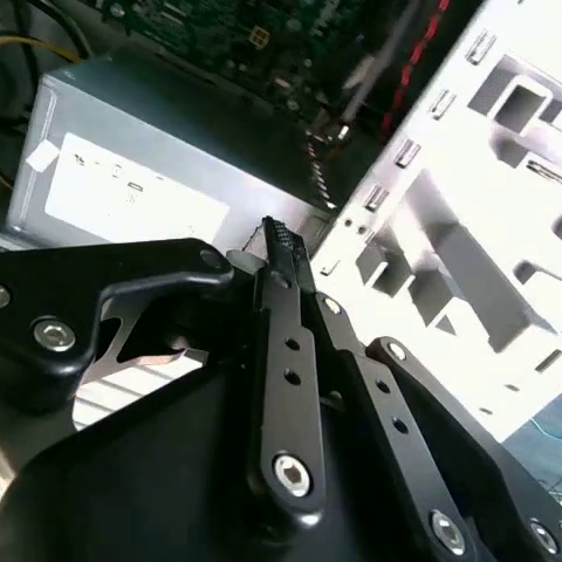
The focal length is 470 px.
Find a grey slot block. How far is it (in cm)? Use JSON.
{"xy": [372, 262], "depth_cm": 37.1}
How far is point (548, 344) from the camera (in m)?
0.27
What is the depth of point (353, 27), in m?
0.29
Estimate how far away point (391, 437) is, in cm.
8.0
